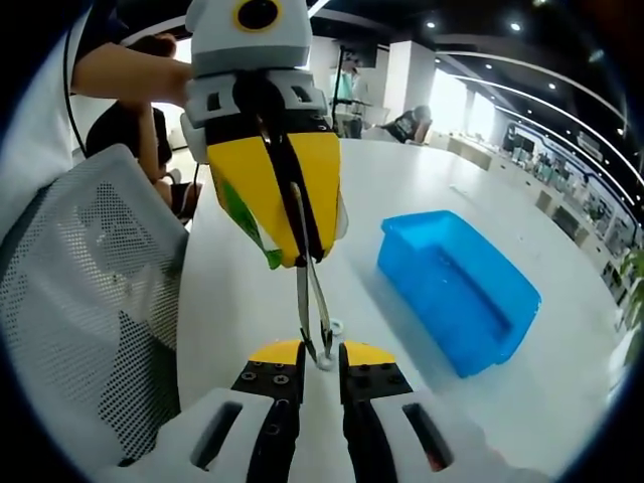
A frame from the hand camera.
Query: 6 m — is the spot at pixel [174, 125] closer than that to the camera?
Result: yes
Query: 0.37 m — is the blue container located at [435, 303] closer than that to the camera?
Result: yes
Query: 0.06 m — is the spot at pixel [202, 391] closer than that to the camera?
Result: no
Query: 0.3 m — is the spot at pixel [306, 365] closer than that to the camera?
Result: yes
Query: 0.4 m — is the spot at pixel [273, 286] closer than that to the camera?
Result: yes
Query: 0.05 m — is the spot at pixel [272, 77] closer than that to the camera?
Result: no
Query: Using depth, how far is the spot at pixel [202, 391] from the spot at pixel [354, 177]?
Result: 0.425 m
